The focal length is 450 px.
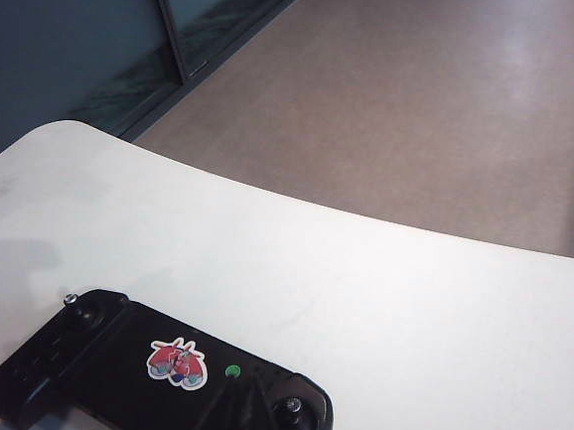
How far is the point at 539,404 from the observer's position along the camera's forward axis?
29.1 centimetres

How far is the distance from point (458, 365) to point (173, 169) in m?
0.335

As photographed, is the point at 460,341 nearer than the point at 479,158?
Yes

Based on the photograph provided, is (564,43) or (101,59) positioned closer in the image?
(101,59)

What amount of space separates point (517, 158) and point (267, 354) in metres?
1.413

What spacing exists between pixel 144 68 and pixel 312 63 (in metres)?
0.730

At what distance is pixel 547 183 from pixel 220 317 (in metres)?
1.354

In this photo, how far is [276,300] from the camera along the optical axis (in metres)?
0.363

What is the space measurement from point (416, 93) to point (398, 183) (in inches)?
20.32

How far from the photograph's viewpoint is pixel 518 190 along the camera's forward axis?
138.7 cm

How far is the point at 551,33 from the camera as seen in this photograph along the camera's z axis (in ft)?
6.552

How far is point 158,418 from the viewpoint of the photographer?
281mm

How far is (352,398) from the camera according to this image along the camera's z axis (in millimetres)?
305

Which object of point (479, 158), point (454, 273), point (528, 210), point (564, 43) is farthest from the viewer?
point (564, 43)

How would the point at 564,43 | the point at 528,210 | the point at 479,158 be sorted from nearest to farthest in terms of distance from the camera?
the point at 528,210 → the point at 479,158 → the point at 564,43

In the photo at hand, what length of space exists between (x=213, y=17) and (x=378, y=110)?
847mm

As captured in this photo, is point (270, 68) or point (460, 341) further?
point (270, 68)

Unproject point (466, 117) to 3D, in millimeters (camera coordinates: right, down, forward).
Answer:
(652, -354, 1653)

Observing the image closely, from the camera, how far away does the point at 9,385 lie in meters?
0.293

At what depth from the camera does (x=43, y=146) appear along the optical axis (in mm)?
537

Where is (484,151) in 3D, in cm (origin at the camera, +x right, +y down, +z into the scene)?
(66.0, -21.3, 152.2)

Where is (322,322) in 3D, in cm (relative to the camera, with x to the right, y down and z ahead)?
(2.7, 8.2, 34.6)

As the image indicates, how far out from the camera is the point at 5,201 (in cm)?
47.7
